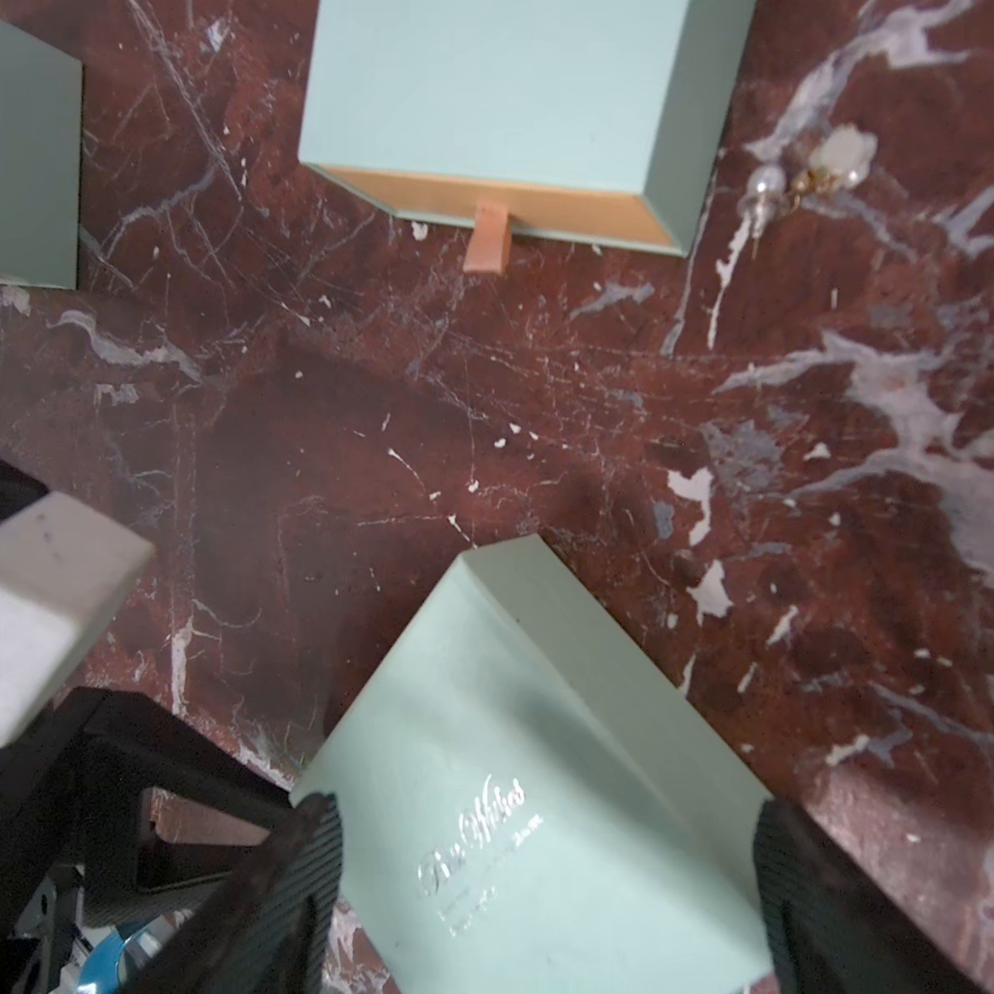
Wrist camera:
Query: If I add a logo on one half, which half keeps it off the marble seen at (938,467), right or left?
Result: Left.
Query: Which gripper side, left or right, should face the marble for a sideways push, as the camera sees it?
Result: Right.
